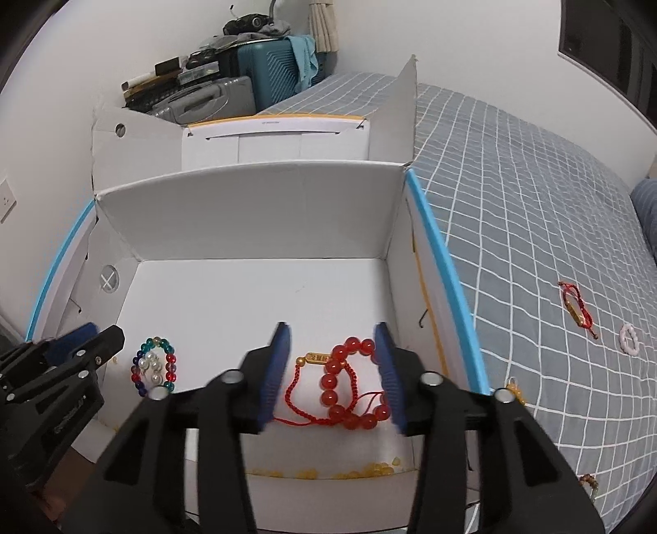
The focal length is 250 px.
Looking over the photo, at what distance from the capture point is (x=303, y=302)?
24.4 cm

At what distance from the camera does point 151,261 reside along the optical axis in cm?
27.0

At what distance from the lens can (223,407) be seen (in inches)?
2.39

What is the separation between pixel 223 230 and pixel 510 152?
772 millimetres

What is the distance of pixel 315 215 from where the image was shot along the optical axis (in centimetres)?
23.0

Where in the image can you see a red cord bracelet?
[304, 394]

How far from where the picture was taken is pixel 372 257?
0.913ft

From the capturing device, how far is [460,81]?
73.3cm

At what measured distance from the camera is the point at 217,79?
1.956 feet

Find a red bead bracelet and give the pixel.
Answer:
(352, 382)

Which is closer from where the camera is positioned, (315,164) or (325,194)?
(315,164)

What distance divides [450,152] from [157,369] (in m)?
0.66

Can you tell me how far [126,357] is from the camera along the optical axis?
0.19 m

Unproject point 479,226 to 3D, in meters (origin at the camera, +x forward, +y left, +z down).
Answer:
(0.332, -0.217, -0.062)

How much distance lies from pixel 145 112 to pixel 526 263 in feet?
2.98

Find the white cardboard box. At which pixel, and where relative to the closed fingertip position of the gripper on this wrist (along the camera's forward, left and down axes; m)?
(255, 296), offset (0.118, 0.082, -0.007)

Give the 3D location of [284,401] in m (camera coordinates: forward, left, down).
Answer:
(0.185, 0.042, 0.110)

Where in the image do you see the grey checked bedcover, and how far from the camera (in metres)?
(534, 205), 0.394 metres

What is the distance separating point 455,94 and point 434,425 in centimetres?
109.5

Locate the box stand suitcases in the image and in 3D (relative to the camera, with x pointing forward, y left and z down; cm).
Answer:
(263,69), at (63.2, 24.2, -66.4)

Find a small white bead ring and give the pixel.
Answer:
(629, 337)

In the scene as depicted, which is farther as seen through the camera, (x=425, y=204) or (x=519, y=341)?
(x=519, y=341)

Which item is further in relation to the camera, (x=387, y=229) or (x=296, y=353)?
(x=387, y=229)
